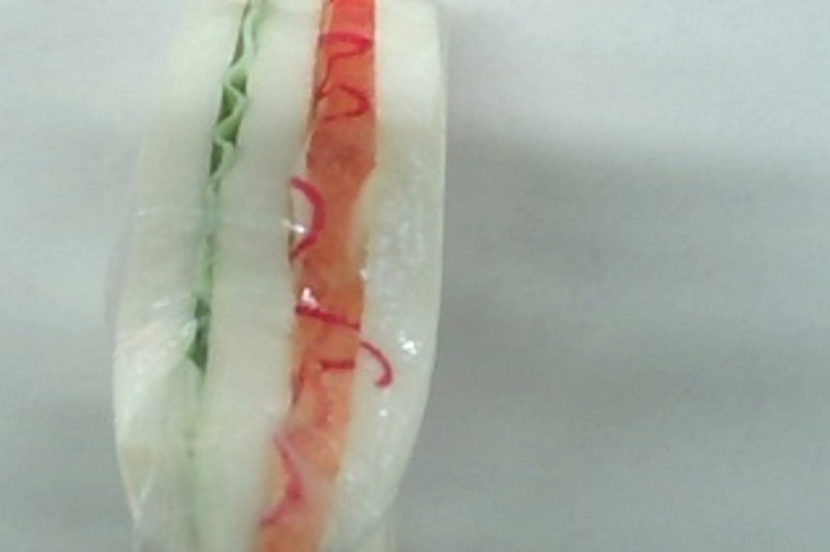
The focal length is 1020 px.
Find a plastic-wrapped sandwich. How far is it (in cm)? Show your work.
Pixel: (278, 299)
Edges: (118, 331), (431, 353)
Size in the image = sqrt((431 - 118)**2 + (353 - 331)**2) = 314 px
Actual size ~ 4.4 cm
Distance from the camera = focal length * actual size / size in the image = 1020 * 4.4 / 314 = 14.3 cm
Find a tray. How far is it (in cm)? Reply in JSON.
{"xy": [807, 24], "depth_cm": 25.8}
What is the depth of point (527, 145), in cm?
26.6
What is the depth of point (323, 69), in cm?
16.2
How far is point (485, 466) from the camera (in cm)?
29.2
